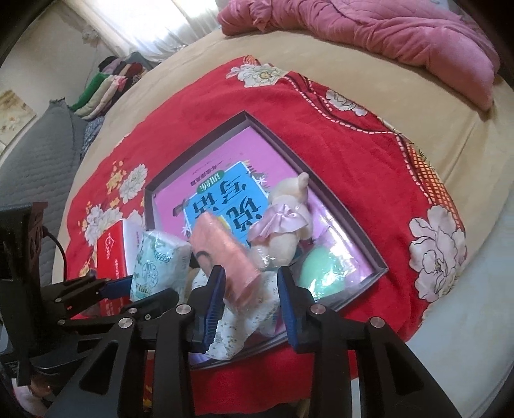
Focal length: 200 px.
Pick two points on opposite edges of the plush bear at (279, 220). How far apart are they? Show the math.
Real size: about 5.0 cm
Edge pixels: (255, 222), (311, 218)
Size in the image = sqrt((311 - 255)^2 + (222 - 218)^2) = 56 px
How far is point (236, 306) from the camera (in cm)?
13.0
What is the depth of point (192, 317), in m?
0.075
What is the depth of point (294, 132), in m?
0.259
